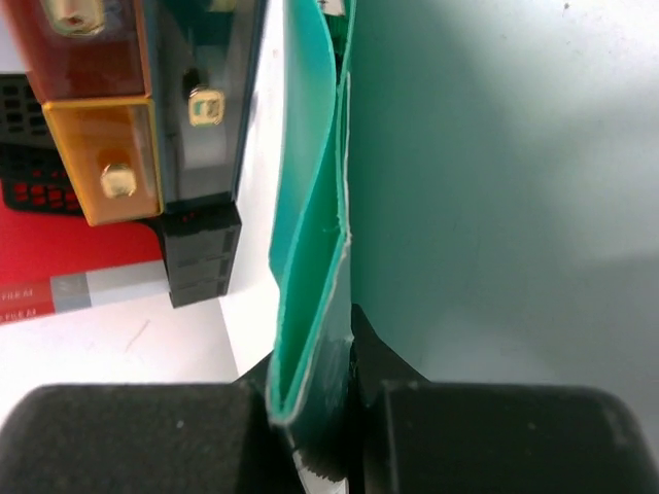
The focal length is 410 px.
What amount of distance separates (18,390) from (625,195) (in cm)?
92.9

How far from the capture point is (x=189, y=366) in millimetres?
832

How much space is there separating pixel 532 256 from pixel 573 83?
53mm

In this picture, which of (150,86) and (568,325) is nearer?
(568,325)

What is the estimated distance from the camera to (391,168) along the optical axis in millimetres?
192

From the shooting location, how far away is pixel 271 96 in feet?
1.023

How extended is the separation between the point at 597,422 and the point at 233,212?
0.480 meters

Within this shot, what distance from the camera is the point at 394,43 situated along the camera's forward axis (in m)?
0.171

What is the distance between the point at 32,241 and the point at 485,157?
61.9 cm

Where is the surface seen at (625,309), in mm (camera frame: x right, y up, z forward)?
(80, -16, 110)

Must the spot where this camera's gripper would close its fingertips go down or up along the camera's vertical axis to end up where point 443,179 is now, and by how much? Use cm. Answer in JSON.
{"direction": "up", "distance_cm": 5.2}

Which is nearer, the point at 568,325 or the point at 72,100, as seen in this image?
the point at 568,325

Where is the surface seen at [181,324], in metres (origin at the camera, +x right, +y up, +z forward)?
(-0.319, -0.156, 0.844)

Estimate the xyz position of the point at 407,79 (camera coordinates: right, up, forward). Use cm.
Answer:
(3.1, 7.2, 16.9)

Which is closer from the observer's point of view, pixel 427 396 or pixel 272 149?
pixel 427 396

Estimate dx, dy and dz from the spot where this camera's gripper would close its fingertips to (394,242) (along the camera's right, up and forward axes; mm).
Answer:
(32, 27, 55)

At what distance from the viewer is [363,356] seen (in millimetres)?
94

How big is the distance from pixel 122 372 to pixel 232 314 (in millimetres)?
291

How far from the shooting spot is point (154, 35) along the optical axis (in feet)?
0.882

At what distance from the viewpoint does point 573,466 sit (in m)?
0.030

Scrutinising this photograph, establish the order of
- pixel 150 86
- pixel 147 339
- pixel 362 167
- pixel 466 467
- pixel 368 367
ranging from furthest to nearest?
pixel 147 339 → pixel 150 86 → pixel 362 167 → pixel 368 367 → pixel 466 467

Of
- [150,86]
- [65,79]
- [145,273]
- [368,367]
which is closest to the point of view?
[368,367]

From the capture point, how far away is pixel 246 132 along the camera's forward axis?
388mm

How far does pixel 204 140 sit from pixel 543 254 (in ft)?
1.068

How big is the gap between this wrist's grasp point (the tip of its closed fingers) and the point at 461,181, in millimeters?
71

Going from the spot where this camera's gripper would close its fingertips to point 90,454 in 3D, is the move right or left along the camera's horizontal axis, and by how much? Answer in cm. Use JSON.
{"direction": "left", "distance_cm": 1.7}

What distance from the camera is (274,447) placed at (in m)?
0.048
